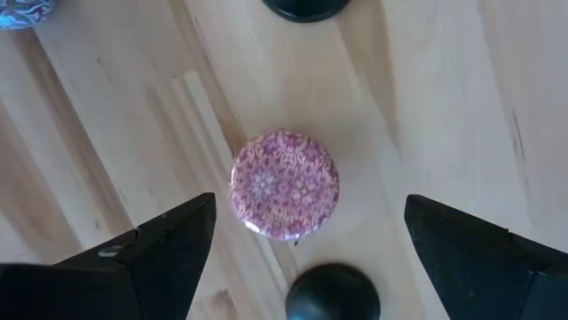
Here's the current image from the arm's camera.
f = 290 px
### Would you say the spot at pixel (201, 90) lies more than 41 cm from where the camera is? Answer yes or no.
No.

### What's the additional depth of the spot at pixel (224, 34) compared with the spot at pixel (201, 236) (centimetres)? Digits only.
8.9

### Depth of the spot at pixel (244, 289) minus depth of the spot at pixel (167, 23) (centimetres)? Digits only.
3.0

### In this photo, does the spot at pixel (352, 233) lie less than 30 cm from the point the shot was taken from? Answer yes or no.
Yes.

